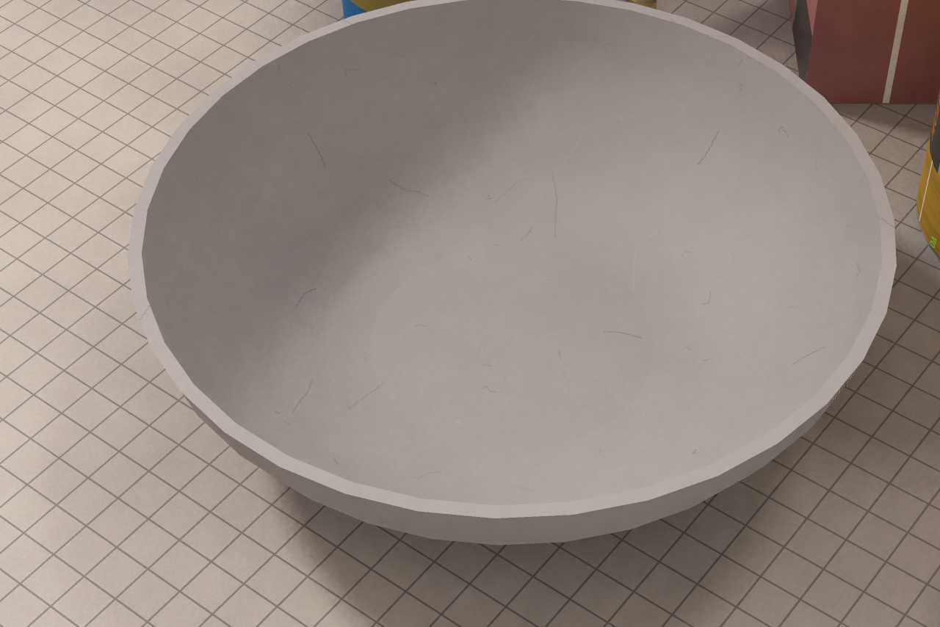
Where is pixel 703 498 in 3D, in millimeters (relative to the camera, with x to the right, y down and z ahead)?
(45, 35, 328)

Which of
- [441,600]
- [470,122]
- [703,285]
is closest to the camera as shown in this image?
[441,600]

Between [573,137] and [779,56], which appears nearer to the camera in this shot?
[573,137]

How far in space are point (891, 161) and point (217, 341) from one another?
0.603 ft

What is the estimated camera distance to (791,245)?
39.7 centimetres

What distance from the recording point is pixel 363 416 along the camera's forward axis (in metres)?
0.385

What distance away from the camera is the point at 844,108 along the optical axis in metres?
0.462

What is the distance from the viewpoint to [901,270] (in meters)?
0.419

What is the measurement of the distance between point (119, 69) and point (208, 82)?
0.027 metres

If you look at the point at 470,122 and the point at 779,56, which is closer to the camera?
the point at 470,122

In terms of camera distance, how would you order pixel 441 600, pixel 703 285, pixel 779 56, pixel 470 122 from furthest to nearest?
pixel 779 56 > pixel 470 122 > pixel 703 285 > pixel 441 600

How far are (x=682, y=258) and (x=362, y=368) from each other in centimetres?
8.2

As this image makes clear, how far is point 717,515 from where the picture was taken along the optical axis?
369 mm

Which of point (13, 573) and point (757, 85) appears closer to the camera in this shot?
point (13, 573)

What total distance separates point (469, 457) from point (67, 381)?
0.098m

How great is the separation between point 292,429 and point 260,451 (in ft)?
0.148

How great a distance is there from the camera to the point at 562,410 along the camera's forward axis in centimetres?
38.5

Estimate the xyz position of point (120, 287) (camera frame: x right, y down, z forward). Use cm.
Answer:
(-8.6, -0.6, 42.2)

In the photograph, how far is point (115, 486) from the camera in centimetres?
37.9

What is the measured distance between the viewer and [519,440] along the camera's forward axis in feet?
1.245

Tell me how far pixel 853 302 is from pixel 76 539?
174mm

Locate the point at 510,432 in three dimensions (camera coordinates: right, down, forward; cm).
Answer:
(0.9, 2.6, 38.1)

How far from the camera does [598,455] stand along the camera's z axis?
375mm
